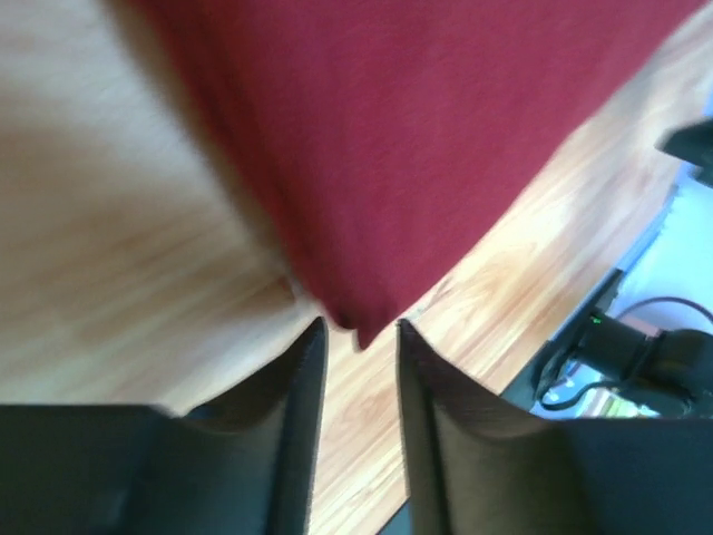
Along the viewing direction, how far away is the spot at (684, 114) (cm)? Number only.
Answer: 45.3
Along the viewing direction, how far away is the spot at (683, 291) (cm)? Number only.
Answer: 71.5
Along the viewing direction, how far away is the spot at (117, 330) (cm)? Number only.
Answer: 10.8
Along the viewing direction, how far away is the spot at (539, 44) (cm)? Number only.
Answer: 17.9
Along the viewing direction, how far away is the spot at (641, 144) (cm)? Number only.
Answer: 38.3
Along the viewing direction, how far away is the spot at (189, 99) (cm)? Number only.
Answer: 9.7
